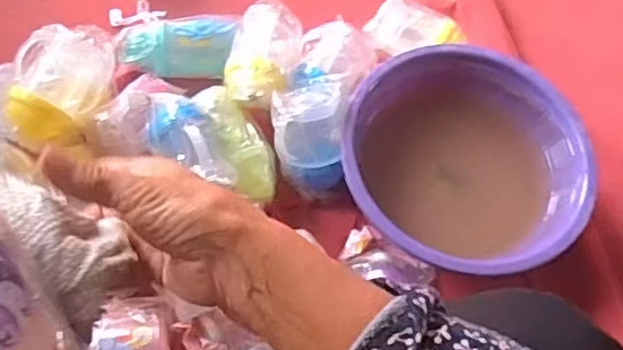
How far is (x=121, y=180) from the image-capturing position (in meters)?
0.311

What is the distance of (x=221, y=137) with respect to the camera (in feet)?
2.604

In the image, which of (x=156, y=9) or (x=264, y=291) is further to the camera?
(x=156, y=9)

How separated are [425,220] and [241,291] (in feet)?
1.890

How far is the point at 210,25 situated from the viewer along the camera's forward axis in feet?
2.842

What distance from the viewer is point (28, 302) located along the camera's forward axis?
0.284 metres

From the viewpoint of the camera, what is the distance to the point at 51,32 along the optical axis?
0.734m

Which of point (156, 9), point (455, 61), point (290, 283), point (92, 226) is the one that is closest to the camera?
point (290, 283)

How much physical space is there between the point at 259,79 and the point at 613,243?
0.486 metres

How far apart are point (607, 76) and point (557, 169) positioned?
0.713 ft

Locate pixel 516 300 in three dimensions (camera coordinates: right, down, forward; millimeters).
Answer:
(117, 72, 392)

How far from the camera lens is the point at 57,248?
31.2 cm

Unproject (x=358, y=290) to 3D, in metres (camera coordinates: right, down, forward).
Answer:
(0.021, 0.055, 0.313)

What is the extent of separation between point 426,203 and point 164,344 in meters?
0.380

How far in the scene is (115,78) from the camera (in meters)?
0.857

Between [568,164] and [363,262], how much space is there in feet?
0.904

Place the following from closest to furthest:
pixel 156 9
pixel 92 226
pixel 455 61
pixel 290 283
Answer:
pixel 290 283
pixel 92 226
pixel 455 61
pixel 156 9

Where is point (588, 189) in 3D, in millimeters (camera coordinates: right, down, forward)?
(312, 14, 774)

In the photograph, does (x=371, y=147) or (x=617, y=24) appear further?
(x=617, y=24)

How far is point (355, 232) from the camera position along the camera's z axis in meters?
0.808

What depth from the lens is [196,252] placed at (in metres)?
0.313

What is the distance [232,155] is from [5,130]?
0.289m

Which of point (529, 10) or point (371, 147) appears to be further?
point (529, 10)
